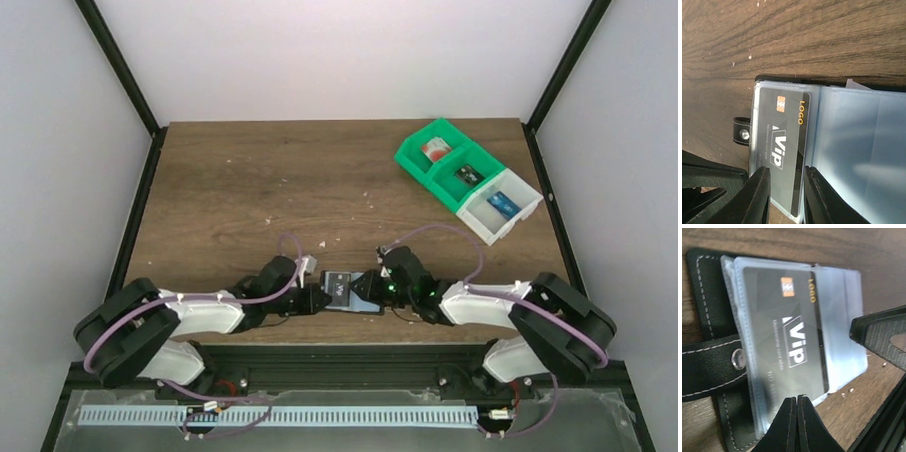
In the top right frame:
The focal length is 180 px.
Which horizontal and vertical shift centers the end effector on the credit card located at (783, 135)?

left 0.3 centimetres; up 0.2 centimetres

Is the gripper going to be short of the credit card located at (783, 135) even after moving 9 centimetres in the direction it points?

no

